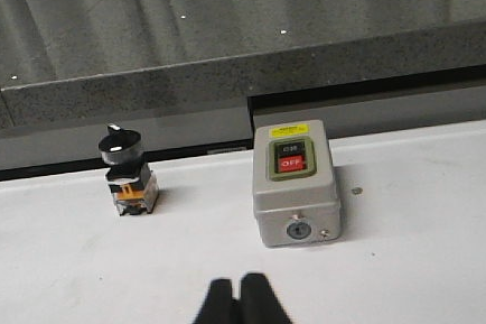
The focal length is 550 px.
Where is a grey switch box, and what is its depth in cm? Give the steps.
Position in the image: (297, 203)
Opposite edges: (253, 188), (334, 178)
Size in pixels = sqrt((334 - 253)^2 + (188 - 178)^2) = 82 px
Actual size: about 5.5 cm
Distance from the camera = focal length * actual size / size in pixels = 550 * 5.5 / 82 = 36.9 cm
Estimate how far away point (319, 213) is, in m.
0.374
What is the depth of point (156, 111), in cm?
52.2
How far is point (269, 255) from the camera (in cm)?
39.1
